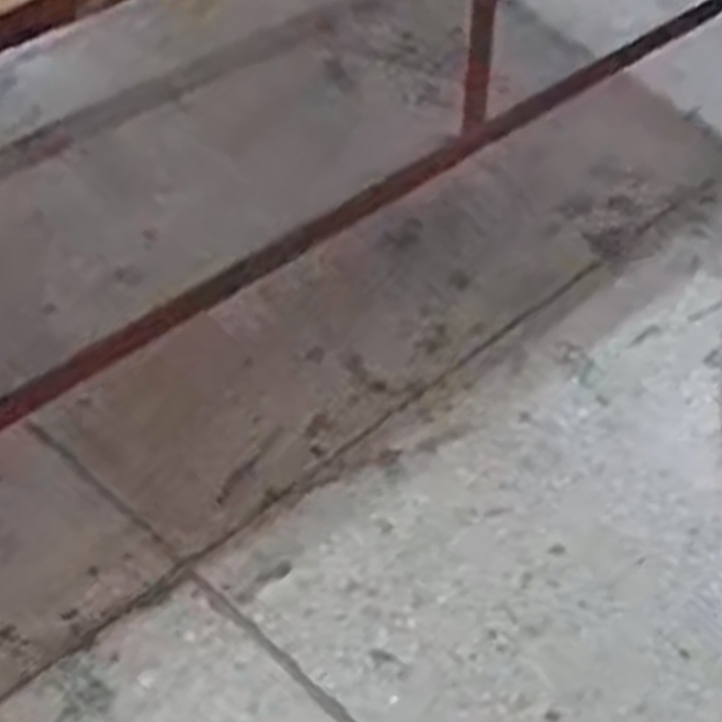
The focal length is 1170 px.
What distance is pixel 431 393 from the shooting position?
5.371ft

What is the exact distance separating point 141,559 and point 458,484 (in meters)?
0.416

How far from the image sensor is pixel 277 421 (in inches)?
63.92

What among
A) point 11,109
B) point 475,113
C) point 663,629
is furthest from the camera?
point 11,109

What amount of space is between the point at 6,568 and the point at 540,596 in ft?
2.166

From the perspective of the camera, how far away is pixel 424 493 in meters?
1.539

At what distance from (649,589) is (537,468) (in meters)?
0.232

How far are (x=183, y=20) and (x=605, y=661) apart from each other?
1424mm

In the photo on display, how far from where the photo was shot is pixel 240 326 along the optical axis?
172.5 centimetres

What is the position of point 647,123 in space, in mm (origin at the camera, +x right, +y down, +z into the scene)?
(467, -379, 1934)

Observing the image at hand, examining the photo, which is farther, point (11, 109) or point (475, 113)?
point (11, 109)

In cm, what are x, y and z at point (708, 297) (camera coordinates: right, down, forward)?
(51.0, -9.4, 170.2)

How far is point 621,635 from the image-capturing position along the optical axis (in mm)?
1370

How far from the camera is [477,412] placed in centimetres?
160.5

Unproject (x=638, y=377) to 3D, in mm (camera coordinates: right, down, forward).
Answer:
(389, 23, 1620)

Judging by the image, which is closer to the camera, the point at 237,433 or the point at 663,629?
the point at 663,629

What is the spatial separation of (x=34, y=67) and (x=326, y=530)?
105.7 cm

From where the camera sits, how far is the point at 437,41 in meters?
2.070

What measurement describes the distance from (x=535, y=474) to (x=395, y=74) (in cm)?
83.5

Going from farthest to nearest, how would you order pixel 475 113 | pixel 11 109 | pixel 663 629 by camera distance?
pixel 11 109, pixel 475 113, pixel 663 629

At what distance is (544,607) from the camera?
1410mm

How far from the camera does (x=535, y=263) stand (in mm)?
1773
